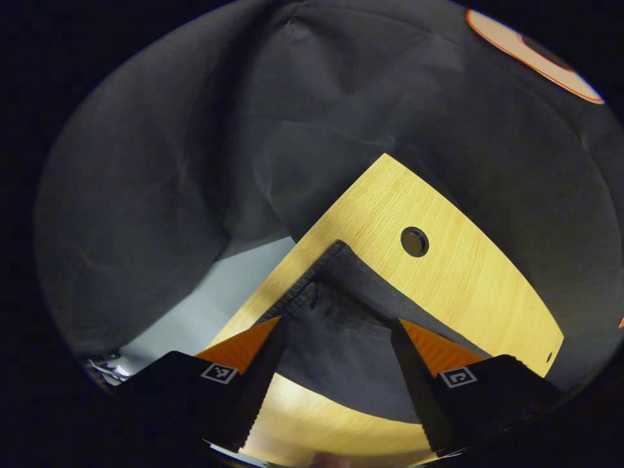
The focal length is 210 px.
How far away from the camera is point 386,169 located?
33.3 cm

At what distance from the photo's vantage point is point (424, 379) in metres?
0.064

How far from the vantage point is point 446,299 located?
257 mm

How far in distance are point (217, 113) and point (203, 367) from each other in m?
0.542

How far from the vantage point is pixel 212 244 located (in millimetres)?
807

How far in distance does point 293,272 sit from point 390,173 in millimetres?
248

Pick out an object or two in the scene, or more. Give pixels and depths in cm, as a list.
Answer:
- wooden table [473, 286]: 27.1 cm

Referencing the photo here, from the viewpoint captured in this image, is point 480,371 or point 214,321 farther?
point 214,321

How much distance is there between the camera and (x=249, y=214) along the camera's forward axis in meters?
0.810

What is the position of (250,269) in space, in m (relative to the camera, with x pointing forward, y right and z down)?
(1.017, -0.318, 0.201)

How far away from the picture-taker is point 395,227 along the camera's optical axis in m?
0.290

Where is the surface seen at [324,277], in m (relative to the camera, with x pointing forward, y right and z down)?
(0.245, 0.014, 0.060)

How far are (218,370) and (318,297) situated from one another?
17.6cm

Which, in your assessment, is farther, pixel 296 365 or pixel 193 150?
pixel 193 150

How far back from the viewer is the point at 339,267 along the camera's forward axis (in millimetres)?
250

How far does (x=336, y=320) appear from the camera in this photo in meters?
0.234

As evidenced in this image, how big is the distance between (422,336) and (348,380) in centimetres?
18.1
